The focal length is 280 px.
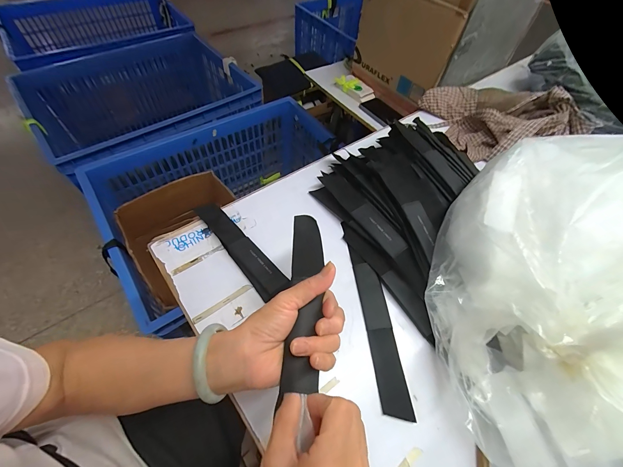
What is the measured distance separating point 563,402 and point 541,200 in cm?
21.9

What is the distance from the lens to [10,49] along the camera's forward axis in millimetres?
1140

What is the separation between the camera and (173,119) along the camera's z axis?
1.01 metres

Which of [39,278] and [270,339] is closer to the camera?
[270,339]

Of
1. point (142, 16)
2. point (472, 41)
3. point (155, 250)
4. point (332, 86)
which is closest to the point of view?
point (155, 250)

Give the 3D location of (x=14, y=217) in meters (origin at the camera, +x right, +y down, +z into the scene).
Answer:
(-1.589, -0.084, 1.479)

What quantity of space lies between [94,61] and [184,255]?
1316 mm

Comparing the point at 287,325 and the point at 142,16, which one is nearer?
the point at 287,325

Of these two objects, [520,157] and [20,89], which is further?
[20,89]

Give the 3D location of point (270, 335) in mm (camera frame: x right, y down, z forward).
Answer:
(-36, 89, 241)

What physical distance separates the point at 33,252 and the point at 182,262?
120.0 centimetres

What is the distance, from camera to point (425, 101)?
0.68 meters

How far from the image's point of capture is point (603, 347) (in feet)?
0.76

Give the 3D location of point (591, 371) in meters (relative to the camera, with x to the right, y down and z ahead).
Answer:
(0.261, 0.128, 0.259)

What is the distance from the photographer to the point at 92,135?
143.5cm

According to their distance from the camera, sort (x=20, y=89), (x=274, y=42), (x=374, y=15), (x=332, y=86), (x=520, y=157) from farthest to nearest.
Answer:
(x=274, y=42)
(x=20, y=89)
(x=332, y=86)
(x=374, y=15)
(x=520, y=157)

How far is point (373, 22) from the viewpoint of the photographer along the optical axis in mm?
743

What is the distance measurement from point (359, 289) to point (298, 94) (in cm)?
116.7

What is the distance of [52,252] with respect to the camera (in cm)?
115.8

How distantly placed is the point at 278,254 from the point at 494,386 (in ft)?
1.10

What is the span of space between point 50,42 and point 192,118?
1.21 m

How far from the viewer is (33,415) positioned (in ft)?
0.79

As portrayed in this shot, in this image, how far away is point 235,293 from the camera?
1.369 feet
